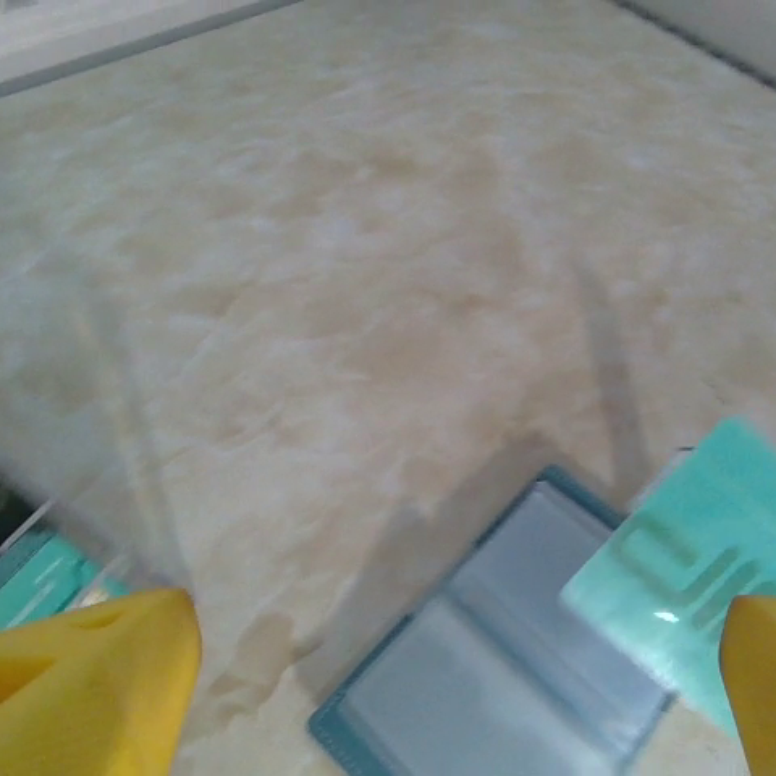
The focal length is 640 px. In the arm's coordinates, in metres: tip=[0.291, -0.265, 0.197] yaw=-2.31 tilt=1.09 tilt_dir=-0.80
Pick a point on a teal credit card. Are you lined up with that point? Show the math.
Teal credit card: pixel (723, 555)
Spot straight below the gripper: (400, 763)
Offset right in the image: about 0.061 m
Offset up in the image: about 0.026 m
Image right, in the arm's axes = (cos(yaw), sin(yaw)) = (cos(-2.31), sin(-2.31)) = (-0.674, -0.739)
Image up, in the arm's axes = (-sin(yaw), cos(yaw)) = (0.739, -0.674)
Move = offset right * image right + offset up * image up = 0.061 * (-0.674, -0.739) + 0.026 * (0.739, -0.674) = (-0.022, -0.063) m
Goal = tip + move = (0.291, -0.265) + (-0.022, -0.063) = (0.269, -0.328) m
Length of the move = sqrt((-0.022)^2 + (-0.063)^2) = 0.067 m
Lined up (within 0.02 m)? 0.067 >= 0.02, so no
